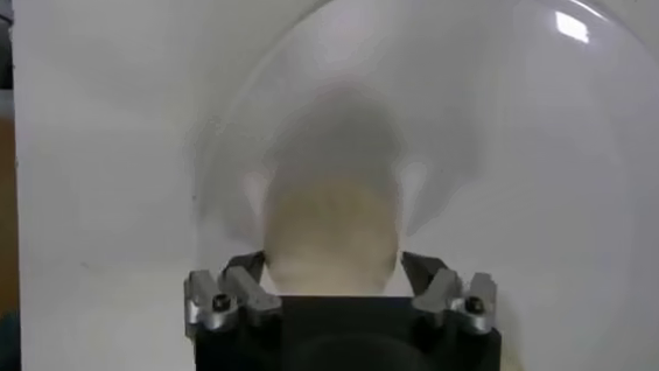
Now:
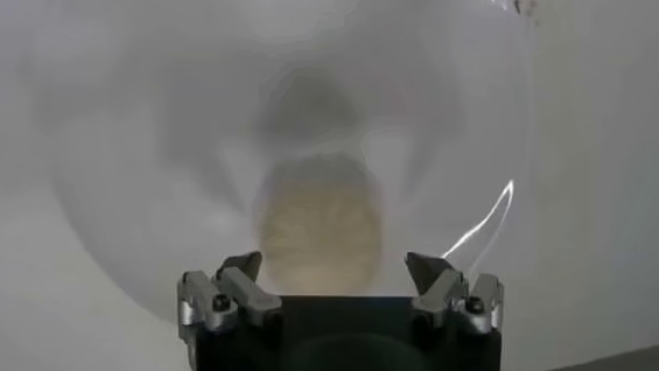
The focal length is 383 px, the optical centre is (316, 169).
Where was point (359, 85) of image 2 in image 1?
[513, 214]
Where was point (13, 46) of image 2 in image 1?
[174, 139]
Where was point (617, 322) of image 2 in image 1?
out of view
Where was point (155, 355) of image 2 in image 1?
out of view
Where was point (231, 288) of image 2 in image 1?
on the gripper
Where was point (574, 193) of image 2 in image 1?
out of view
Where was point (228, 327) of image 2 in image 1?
on the gripper
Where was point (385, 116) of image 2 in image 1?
[536, 249]
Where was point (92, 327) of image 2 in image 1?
out of view
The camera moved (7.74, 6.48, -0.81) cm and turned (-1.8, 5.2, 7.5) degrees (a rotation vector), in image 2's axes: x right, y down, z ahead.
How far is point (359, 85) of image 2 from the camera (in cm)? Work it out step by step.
Match in image 1: (513, 214)
Lens distortion: small
With the camera's turn undone = (513, 214) rotated by (1.8, -5.2, -7.5) degrees = (474, 178)
Parallax in x = 474 - 359 = 115 px
Pixels from centre = 474 - 316 = 158 px
Depth = (focal length × move right - pixels from centre × move ahead) / parallax = (383 × 7.74 - 158 × (-0.81)) / 115 = (2964.42 - (-127.98)) / 115 = 3092.4 / 115 = 26.9 cm
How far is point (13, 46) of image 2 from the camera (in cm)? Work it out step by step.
Match in image 1: (174, 139)
Lens distortion: small
With the camera's turn undone = (174, 139) rotated by (1.8, -5.2, -7.5) degrees = (129, 147)
Parallax in x = 129 - 13 = 116 px
Pixels from centre = 129 - 316 = -187 px
Depth = (focal length × move right - pixels from centre × move ahead) / parallax = (383 × 7.74 - (-187) × (-0.81)) / 116 = (2964.42 - 151.47) / 116 = 2812.95 / 116 = 24.2 cm
